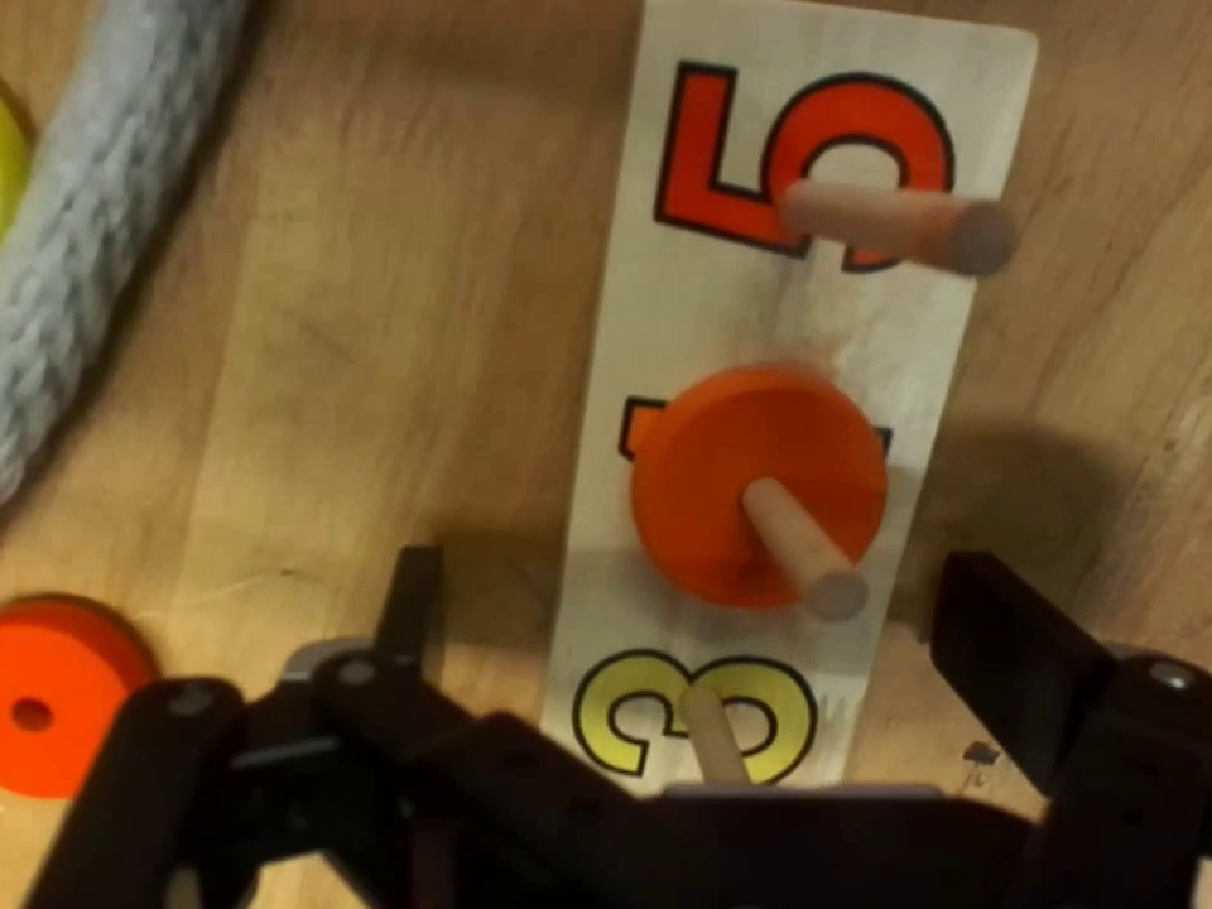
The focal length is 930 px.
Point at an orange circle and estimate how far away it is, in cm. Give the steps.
Pixel: (700, 486)
Edge pixels: (646, 551), (866, 420)
Apparent size = sqrt((866 - 646)^2 + (551 - 420)^2) = 256 px
True size: about 3.7 cm
Distance from the camera = focal length * true size / apparent size = 930 * 3.7 / 256 = 13.4 cm
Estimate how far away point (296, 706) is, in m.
0.115
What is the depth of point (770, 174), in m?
0.130
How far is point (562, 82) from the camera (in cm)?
13.7
